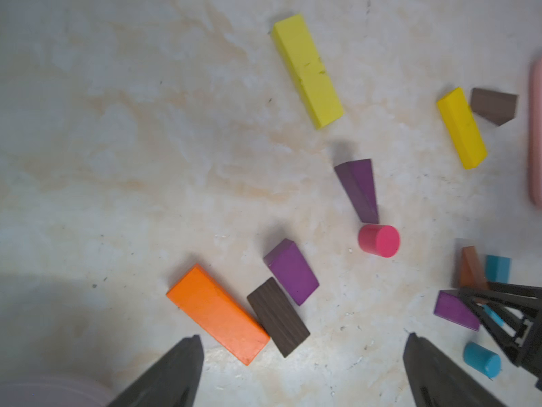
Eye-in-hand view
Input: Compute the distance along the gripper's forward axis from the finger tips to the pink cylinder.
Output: 12.2 cm
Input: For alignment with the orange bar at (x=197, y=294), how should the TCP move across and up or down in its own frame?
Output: 7.9 cm left; 4.5 cm down
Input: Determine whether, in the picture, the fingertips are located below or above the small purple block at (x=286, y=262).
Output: below
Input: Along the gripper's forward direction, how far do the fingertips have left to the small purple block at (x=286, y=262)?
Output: 9.6 cm
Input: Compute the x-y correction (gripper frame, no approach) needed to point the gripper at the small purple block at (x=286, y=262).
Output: 1.0 cm left; 3.4 cm down
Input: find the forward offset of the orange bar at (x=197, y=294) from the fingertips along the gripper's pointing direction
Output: 7.2 cm
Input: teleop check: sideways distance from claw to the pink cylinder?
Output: 7.7 cm right
